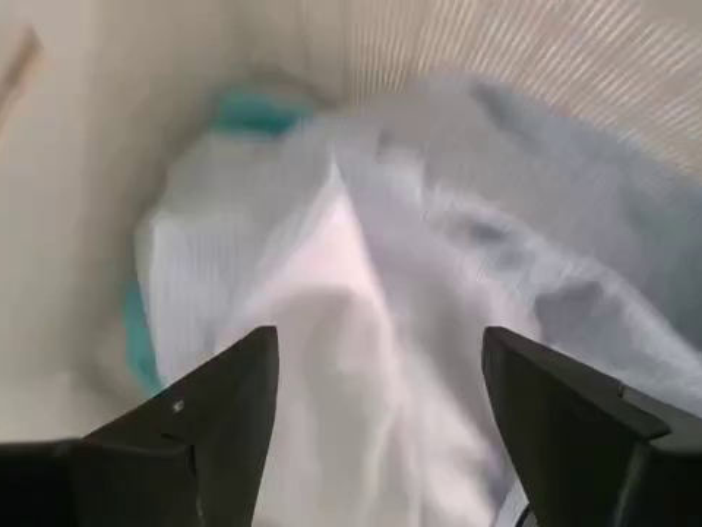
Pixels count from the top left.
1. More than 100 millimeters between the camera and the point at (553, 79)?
Yes.
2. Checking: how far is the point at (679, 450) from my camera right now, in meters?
0.057 meters.
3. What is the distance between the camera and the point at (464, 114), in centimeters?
24.4 centimeters.
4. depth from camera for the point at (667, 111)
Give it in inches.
7.6 inches.
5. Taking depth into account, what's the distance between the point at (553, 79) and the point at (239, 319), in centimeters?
17.9 centimeters.
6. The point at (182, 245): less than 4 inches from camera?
No.
